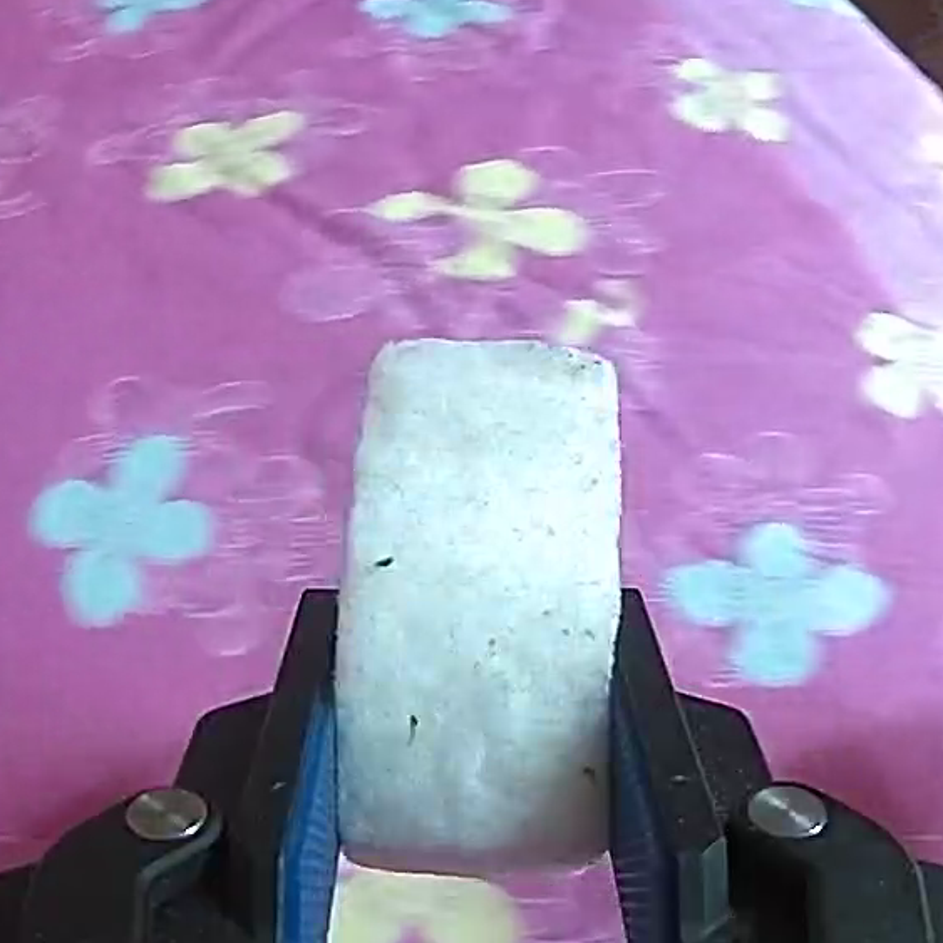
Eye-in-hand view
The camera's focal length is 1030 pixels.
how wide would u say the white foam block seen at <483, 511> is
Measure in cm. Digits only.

2.9

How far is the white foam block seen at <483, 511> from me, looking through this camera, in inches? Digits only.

4.3

